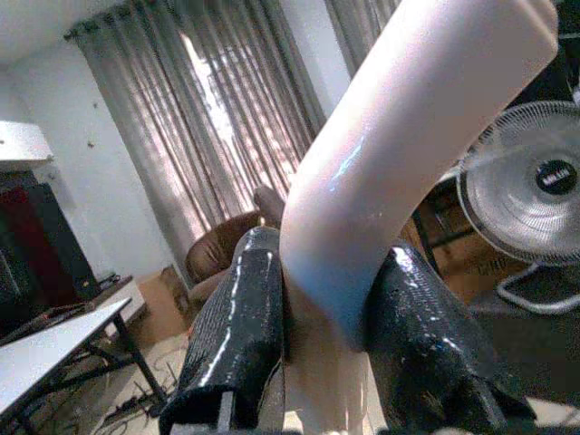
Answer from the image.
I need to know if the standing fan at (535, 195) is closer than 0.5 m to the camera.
no
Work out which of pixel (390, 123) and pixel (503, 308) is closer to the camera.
Looks like pixel (390, 123).
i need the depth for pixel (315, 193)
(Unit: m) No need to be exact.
Roughly 0.07 m.
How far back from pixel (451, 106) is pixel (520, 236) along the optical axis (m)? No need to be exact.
Something like 0.87 m.
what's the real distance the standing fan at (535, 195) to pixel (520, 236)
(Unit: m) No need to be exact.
Best guess: 0.11 m.
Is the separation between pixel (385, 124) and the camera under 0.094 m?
yes
